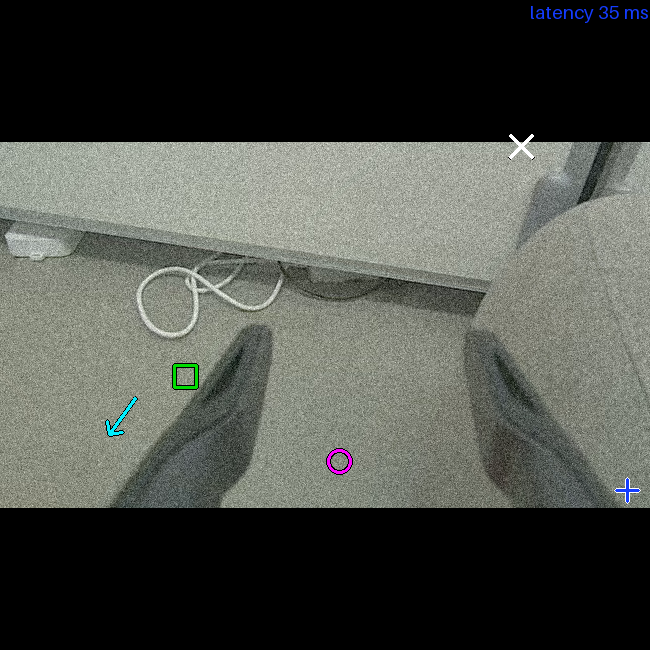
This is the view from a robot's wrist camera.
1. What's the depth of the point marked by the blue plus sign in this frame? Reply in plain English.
Its depth is about 13.6 centimeters.
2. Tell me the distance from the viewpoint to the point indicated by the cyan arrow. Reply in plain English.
54.8 centimeters, roughly.
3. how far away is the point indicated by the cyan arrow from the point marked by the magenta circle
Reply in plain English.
That's roughly 24.9 centimeters.
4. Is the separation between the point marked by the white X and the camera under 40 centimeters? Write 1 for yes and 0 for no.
0
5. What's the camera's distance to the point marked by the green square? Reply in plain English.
Roughly 61.3 centimeters.
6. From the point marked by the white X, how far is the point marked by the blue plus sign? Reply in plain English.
Looks like 48.5 centimeters.
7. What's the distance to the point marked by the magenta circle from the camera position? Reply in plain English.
53.0 centimeters.
